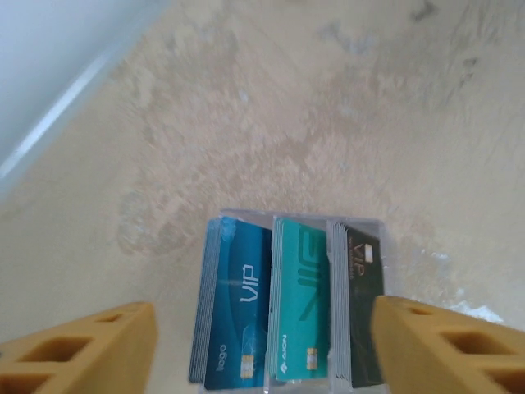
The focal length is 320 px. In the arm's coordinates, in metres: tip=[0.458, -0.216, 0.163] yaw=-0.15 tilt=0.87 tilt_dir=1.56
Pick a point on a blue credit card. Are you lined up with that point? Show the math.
Blue credit card: pixel (239, 320)
Where the gripper would land if lowered vertically: (286, 321)
Gap right in the image ≈ -0.025 m
Gap up in the image ≈ 0.000 m
Image right, in the arm's axes = (cos(yaw), sin(yaw)) = (cos(-0.15), sin(-0.15)) = (0.989, -0.149)
Image up, in the arm's axes = (-sin(yaw), cos(yaw)) = (0.149, 0.989)
Move = gap right × image right + gap up × image up = -0.025 × (0.989, -0.149) + 0.000 × (0.149, 0.989) = (-0.025, 0.004) m
Target = tip + move = (0.458, -0.216) + (-0.025, 0.004) = (0.433, -0.212) m
Length of the move = √((-0.025)² + 0.004²) = 0.025 m
Lined up (within 0.02 m)? 0.025 ≥ 0.02, so no
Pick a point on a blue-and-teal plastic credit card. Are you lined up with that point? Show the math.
Blue-and-teal plastic credit card: pixel (303, 346)
Where the gripper would land if lowered vertically: (286, 321)
Gap right in the image ≈ 0.008 m
Gap up in the image ≈ -0.013 m
Image right, in the arm's axes = (cos(yaw), sin(yaw)) = (cos(-0.15), sin(-0.15)) = (0.989, -0.149)
Image up, in the arm's axes = (-sin(yaw), cos(yaw)) = (0.149, 0.989)
Move = gap right × image right + gap up × image up = 0.008 × (0.989, -0.149) + (-0.013) × (0.149, 0.989) = (0.006, -0.014) m
Target = tip + move = (0.458, -0.216) + (0.006, -0.014) = (0.464, -0.230) m
Length of the move = √(0.006² + (-0.014)²) = 0.015 m
Lined up (within 0.02 m)? 0.015 < 0.02, so yes
